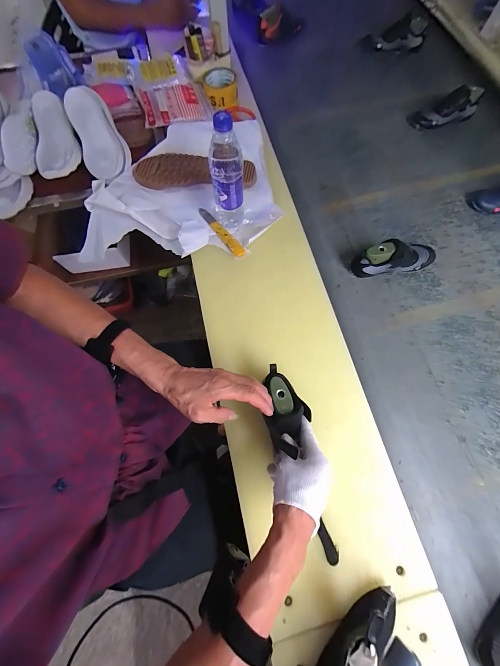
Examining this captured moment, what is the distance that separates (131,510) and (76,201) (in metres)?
0.684

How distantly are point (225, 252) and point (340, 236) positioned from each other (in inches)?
12.07

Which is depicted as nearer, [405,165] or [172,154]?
[172,154]

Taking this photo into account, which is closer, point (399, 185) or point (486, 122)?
point (399, 185)

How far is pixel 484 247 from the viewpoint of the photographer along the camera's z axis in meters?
0.692

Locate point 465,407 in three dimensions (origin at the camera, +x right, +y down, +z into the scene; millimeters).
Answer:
(444, 154, 557)

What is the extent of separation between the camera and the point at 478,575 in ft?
1.540

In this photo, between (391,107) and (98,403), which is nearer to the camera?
(98,403)

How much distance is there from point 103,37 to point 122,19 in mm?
86

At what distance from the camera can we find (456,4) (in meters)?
1.124

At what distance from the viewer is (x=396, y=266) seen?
0.615 m

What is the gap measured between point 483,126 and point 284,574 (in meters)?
1.291

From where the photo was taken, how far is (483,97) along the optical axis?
83.7 cm

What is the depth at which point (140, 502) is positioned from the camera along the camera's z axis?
393 millimetres

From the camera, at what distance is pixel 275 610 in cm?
27.5

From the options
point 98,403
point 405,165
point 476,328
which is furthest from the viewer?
point 405,165

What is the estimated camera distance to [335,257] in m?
0.671

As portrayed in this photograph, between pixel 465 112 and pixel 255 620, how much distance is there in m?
1.295

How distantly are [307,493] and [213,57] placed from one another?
1001mm

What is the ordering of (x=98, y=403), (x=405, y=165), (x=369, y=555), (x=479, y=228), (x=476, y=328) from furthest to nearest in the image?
(x=405, y=165)
(x=479, y=228)
(x=476, y=328)
(x=369, y=555)
(x=98, y=403)

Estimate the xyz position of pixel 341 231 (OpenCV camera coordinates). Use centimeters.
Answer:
(23.5, -26.1, 69.6)

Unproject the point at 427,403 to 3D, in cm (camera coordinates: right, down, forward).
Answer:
(37.2, 14.8, 56.5)

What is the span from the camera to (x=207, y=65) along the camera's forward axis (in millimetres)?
716
